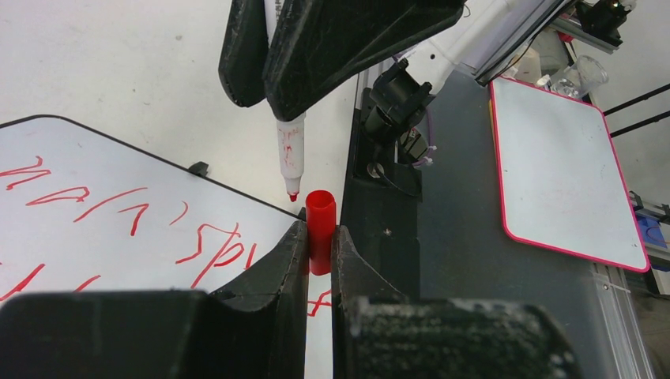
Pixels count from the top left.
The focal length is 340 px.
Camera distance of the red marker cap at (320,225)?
12.9 cm
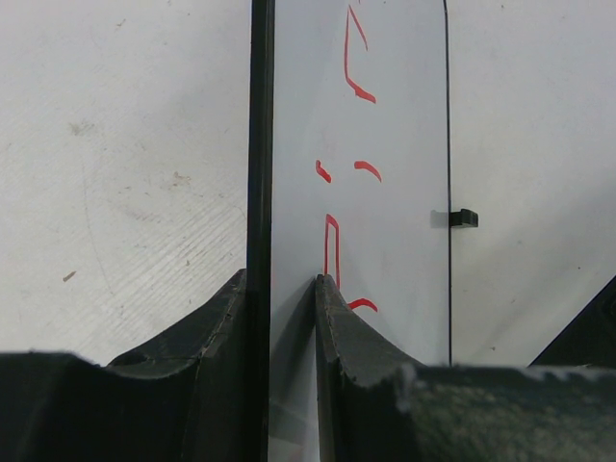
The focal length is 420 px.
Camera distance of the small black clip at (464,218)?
39.3 cm
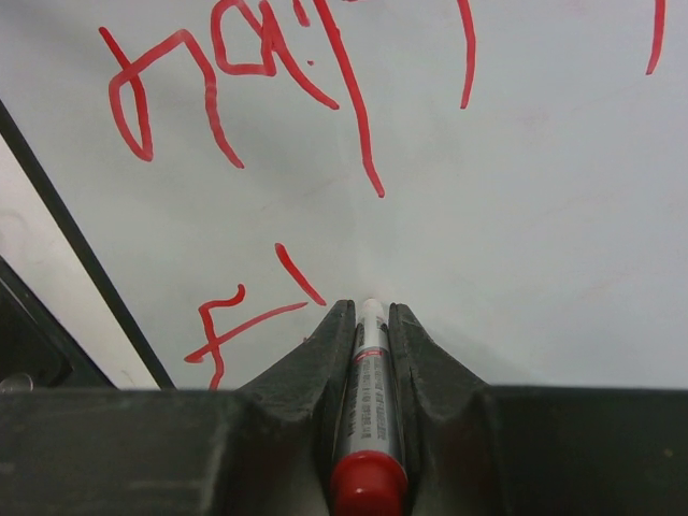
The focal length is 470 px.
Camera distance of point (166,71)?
14.7 cm
